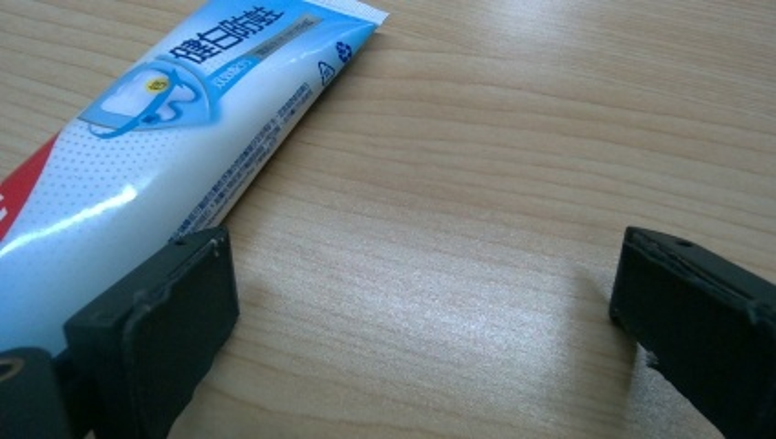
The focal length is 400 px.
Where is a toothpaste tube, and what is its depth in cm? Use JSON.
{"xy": [138, 178], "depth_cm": 8.5}
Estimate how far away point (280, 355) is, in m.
0.095
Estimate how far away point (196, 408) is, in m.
0.090
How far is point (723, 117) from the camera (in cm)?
12.6
